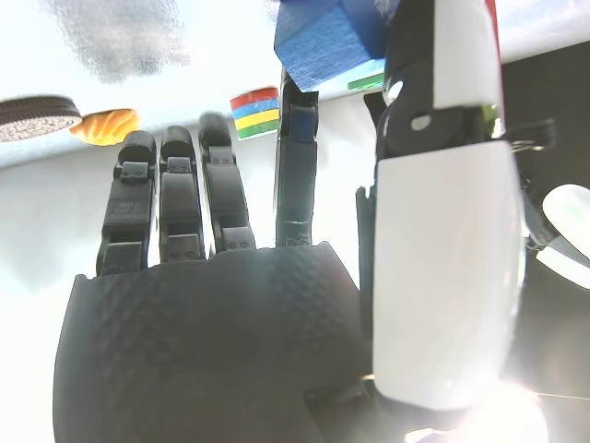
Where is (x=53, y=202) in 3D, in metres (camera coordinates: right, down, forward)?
(-0.273, -0.040, 0.317)

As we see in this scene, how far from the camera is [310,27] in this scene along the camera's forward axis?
87 millimetres

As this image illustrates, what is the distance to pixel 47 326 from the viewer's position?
30.9 cm

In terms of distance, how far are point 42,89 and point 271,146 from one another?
33.0cm

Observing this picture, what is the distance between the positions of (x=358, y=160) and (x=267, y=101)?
290 mm

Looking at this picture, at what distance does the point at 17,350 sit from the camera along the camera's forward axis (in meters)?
0.294

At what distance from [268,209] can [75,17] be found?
0.343 meters

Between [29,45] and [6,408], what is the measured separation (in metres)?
0.388

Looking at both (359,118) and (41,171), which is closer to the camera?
(41,171)

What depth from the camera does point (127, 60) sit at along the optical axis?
12.4cm

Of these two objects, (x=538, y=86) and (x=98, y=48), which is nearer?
(x=98, y=48)

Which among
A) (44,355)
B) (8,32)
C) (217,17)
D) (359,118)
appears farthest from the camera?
(359,118)

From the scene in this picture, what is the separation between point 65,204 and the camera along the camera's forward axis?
1.060 feet

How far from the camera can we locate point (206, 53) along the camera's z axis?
14.4cm

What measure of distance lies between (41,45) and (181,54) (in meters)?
0.059

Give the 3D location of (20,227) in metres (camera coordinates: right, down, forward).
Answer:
(-0.298, -0.011, 0.301)

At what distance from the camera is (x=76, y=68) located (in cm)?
11.6

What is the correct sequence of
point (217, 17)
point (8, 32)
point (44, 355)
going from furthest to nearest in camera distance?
point (44, 355)
point (217, 17)
point (8, 32)

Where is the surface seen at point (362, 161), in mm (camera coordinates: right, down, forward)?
(119, -137, 530)

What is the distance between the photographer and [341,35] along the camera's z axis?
0.278 ft

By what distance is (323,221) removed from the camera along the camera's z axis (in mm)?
484

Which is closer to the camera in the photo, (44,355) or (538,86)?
(44,355)

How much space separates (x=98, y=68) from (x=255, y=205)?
0.296 metres
